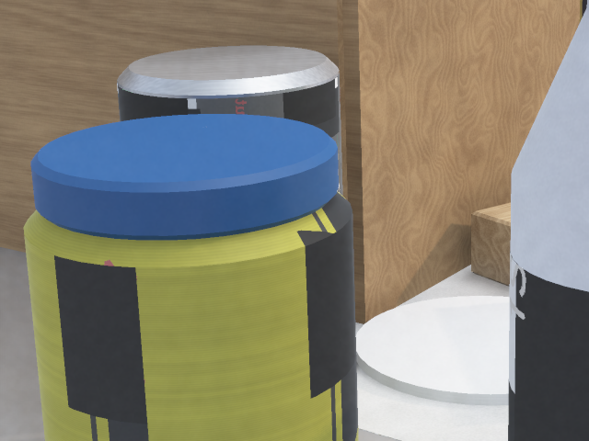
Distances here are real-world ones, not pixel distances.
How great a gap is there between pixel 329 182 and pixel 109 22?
224mm

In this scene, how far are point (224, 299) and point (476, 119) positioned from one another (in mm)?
257

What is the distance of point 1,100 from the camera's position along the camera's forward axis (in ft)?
1.943

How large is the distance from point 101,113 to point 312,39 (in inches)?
4.62

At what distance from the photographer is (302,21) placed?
1.582ft

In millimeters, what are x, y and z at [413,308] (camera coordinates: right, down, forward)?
(46, 34, 509)

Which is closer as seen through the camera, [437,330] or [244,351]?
[244,351]

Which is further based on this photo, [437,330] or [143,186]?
[437,330]

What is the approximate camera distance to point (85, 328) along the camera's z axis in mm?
332

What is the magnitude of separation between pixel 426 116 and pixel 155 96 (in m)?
0.145

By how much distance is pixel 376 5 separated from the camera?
1.576ft

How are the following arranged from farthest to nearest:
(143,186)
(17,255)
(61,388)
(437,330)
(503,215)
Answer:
(17,255) > (503,215) > (437,330) > (61,388) > (143,186)

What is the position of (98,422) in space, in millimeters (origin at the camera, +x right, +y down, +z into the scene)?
(-50, 52, 338)

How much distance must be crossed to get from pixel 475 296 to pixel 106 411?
22.0cm

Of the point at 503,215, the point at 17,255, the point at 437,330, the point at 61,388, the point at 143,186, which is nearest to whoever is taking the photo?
the point at 143,186

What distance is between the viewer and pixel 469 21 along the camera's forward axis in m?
0.538

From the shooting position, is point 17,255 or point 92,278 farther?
point 17,255

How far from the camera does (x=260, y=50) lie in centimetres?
45.9

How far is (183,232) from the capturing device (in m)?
0.321

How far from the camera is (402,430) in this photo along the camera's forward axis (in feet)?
1.365

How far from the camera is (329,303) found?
343mm

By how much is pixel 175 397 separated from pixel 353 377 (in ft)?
0.193

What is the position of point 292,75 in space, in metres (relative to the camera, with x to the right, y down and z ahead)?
(-0.001, -0.046, 0.414)
